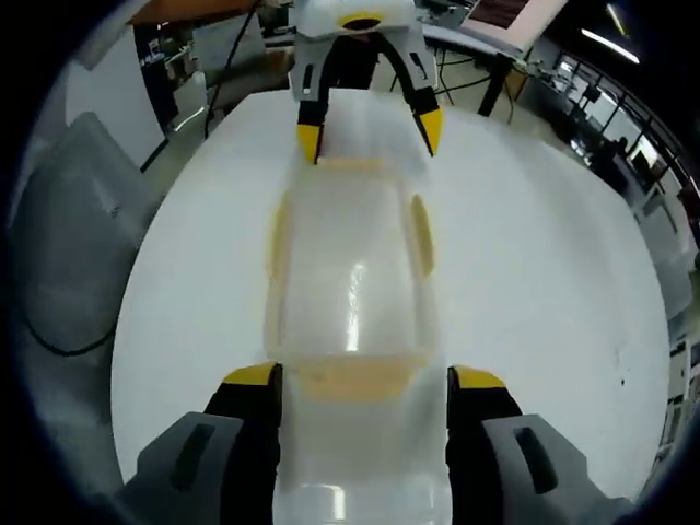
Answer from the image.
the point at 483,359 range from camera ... 0.14m
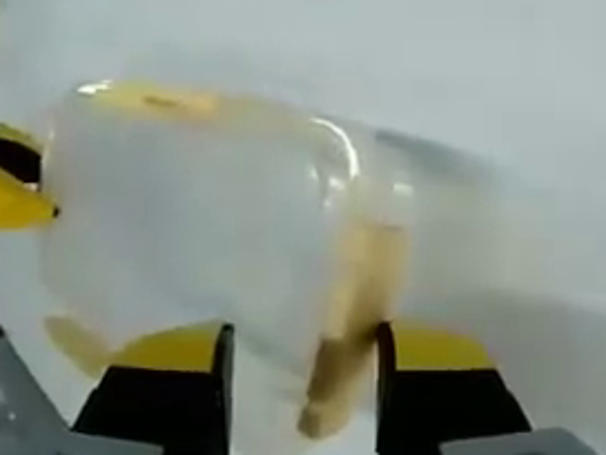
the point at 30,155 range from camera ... 0.22m
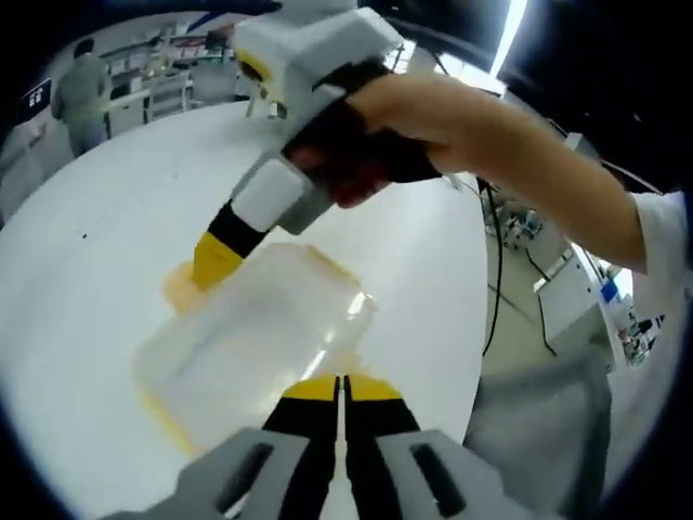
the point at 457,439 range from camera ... 0.18m
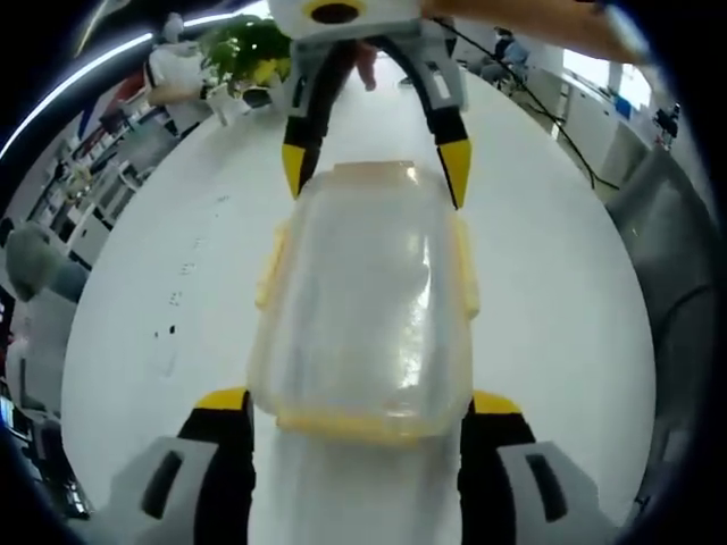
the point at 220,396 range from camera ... 0.08m
